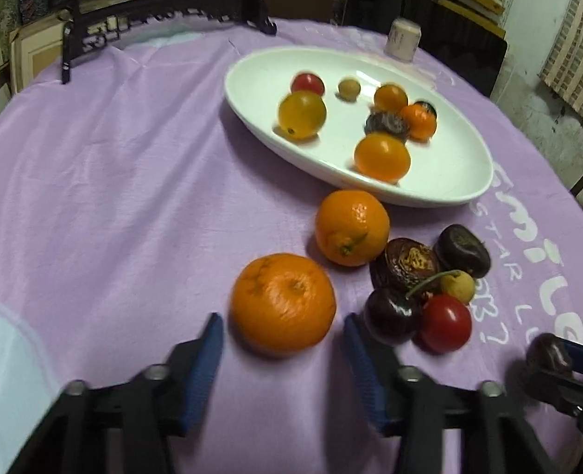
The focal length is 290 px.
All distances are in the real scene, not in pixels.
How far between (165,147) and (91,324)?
0.135m

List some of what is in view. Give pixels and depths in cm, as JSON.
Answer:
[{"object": "dark cherry", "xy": [391, 316], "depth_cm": 12.0}, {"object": "purple cloth", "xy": [96, 192], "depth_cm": 15.4}, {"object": "small yellow fruit", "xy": [458, 286], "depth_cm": 13.9}, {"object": "red tomato", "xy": [444, 323], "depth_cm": 12.1}]

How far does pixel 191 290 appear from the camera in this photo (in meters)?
0.130

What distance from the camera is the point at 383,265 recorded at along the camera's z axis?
0.145 meters

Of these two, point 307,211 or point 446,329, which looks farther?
point 307,211

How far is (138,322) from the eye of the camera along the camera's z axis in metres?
0.113

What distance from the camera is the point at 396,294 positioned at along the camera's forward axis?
12.6cm

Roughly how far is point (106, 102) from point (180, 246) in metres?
0.214

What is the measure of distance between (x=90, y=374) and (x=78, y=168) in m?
0.151

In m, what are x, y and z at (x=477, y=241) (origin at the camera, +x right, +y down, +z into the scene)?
(0.122, 0.002, 0.159)

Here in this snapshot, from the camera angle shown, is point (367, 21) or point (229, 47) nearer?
point (229, 47)

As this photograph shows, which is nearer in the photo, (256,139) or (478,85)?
(256,139)

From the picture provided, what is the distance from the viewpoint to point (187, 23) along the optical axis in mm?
396

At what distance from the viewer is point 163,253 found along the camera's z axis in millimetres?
136

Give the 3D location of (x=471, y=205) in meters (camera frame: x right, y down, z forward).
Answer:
(0.162, -0.030, 0.219)

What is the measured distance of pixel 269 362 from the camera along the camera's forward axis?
118 millimetres

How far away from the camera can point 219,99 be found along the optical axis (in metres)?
0.238

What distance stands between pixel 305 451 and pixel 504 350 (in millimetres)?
143
